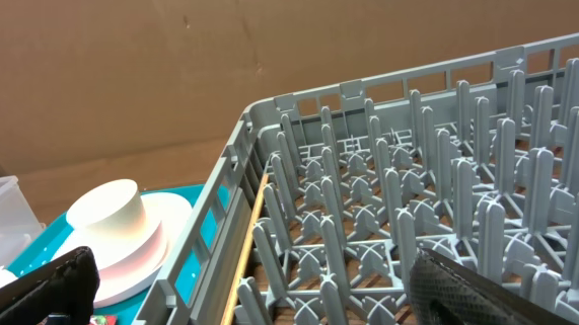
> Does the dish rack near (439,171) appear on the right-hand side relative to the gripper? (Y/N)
Y.
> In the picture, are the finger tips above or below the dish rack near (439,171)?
Below.
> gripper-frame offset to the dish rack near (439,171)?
Right: 7.2 inches, down: 3.4 inches and forward: 8.3 inches.
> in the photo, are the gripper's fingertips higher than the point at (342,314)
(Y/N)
Y.
